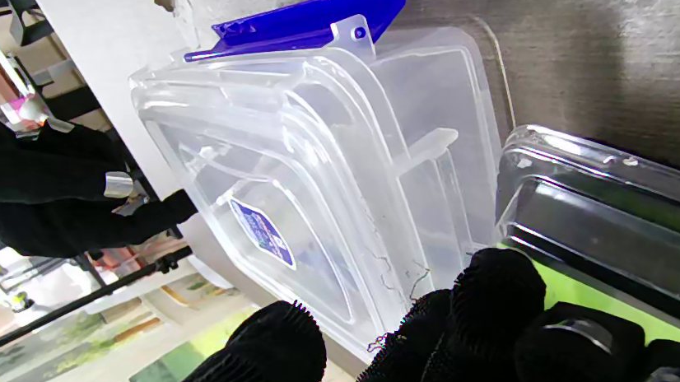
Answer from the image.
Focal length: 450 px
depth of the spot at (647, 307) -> 10 centimetres
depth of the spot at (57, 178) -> 26 centimetres
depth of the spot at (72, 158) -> 27 centimetres
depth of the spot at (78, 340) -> 86 centimetres
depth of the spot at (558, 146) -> 12 centimetres
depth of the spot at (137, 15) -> 45 centimetres
